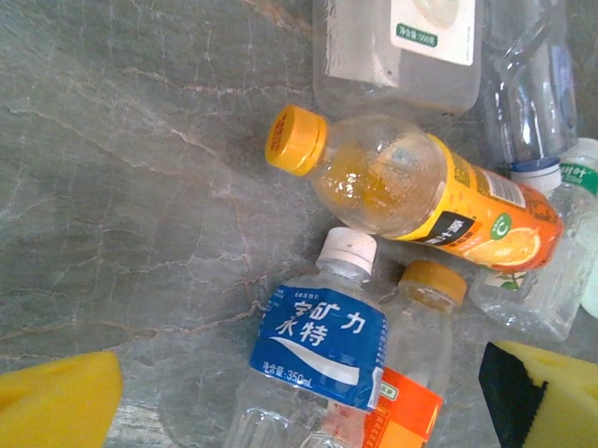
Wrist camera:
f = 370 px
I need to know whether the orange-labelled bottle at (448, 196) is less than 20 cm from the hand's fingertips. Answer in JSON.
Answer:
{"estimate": true}
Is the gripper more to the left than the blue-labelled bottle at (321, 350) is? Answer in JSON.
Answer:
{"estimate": true}
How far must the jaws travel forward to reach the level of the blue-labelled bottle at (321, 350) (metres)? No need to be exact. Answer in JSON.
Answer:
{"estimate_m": 0.06}
